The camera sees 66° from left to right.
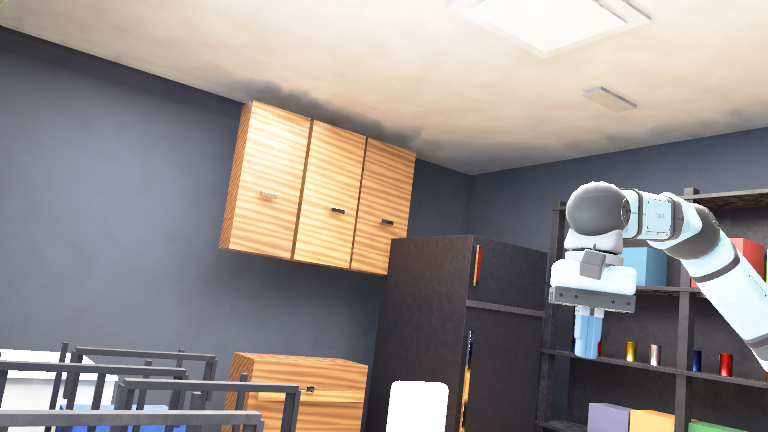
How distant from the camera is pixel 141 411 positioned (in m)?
1.30

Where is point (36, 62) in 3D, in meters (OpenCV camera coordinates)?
(-2.359, -1.042, 3.993)

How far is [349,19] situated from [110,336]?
2765 mm

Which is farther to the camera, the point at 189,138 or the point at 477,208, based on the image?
the point at 477,208

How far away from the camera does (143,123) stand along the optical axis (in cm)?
437.6

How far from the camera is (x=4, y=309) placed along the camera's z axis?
380.4 centimetres

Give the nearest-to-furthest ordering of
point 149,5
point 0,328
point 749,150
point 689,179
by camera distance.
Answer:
point 149,5 → point 0,328 → point 749,150 → point 689,179

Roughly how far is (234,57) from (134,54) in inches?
29.88

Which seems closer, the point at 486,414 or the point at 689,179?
the point at 486,414

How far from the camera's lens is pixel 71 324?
13.197 ft

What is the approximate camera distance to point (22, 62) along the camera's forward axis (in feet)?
12.94

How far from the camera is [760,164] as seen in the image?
3.98 m

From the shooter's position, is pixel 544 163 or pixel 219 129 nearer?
pixel 219 129

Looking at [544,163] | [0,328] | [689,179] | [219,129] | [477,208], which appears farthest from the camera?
[477,208]

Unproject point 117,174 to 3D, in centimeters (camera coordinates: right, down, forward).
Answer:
(-192.6, -30.0, 425.0)

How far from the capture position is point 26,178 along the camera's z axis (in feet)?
12.86

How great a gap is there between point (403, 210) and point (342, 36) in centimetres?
183.6

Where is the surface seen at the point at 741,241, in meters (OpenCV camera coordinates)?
(2.089, 0.149, 3.437)

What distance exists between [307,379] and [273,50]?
7.221 feet

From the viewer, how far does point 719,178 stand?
4183 mm

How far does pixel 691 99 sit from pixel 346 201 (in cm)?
248.1

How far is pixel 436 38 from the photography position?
10.880ft

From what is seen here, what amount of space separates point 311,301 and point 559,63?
286.2 cm
